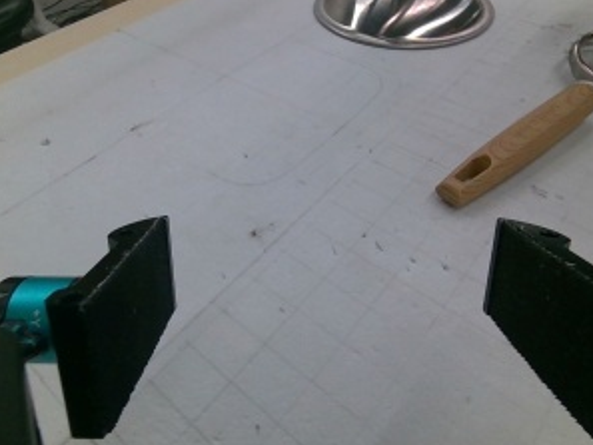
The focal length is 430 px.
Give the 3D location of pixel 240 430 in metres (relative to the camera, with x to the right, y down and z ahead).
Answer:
(-0.019, 0.072, 0.149)

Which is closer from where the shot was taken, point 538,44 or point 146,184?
point 146,184

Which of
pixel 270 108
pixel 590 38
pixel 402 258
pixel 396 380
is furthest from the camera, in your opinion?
pixel 590 38

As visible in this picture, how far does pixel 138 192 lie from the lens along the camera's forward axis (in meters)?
0.231

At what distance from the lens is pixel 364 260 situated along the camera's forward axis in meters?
0.198

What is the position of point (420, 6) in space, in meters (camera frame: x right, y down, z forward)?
(0.101, -0.176, 0.352)

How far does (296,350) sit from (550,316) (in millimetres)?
105

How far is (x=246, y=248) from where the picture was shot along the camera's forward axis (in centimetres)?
20.3

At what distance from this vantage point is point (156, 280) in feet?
0.312

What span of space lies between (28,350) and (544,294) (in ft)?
0.303

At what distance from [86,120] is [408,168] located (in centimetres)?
20.6

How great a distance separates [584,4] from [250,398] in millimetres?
437

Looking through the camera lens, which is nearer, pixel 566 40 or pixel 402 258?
pixel 402 258

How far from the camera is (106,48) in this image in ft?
1.148

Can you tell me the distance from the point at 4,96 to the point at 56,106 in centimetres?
4.5

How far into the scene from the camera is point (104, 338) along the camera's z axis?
0.072 metres

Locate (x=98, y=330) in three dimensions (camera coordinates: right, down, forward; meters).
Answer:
(-0.032, 0.018, 0.070)

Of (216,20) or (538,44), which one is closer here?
(538,44)

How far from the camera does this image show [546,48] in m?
0.331

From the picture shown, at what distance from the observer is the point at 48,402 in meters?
0.155

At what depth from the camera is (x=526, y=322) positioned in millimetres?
88

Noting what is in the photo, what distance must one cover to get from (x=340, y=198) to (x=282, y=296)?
6.6 cm

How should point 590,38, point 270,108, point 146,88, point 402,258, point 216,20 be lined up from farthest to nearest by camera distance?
point 216,20, point 590,38, point 146,88, point 270,108, point 402,258
